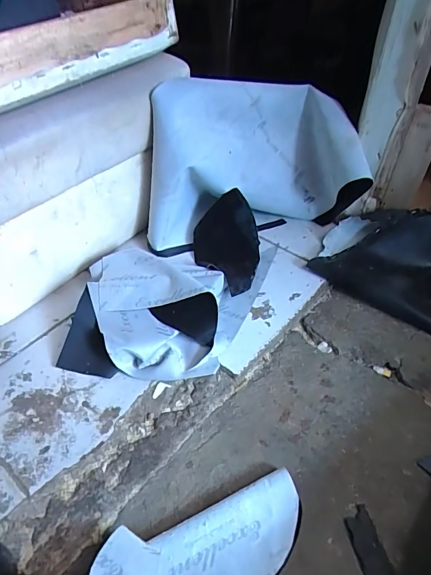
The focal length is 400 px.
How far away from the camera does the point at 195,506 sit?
48.9cm

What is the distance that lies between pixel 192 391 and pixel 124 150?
42.8cm

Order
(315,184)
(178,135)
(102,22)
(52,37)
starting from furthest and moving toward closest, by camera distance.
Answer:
(315,184) → (178,135) → (102,22) → (52,37)

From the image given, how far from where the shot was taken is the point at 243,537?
46.2 centimetres

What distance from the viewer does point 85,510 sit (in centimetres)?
48.7

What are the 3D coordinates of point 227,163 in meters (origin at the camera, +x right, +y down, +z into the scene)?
(0.022, -0.231, 0.749)

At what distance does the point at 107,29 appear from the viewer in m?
0.606

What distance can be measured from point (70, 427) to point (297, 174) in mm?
625

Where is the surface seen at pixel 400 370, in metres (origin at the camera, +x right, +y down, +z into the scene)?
(0.288, 0.129, 0.623)

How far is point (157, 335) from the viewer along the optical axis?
61.7 cm

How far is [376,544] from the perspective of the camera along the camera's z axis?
0.457 m

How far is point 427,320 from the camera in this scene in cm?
67.8

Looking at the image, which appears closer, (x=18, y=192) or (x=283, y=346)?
(x=18, y=192)

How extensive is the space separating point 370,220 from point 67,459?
68.6 centimetres

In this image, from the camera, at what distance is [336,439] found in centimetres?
54.6

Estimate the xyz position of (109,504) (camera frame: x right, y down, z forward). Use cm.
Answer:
(-13.1, 26.7, 49.2)

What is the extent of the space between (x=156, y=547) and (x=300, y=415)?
0.823 feet

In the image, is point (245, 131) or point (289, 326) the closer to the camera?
point (289, 326)

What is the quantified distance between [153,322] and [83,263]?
0.208m

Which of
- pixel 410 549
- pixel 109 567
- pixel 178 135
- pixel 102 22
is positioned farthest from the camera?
pixel 178 135

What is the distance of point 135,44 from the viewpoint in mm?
660

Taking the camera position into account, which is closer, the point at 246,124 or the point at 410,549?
the point at 410,549

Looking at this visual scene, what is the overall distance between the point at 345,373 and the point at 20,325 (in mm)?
535
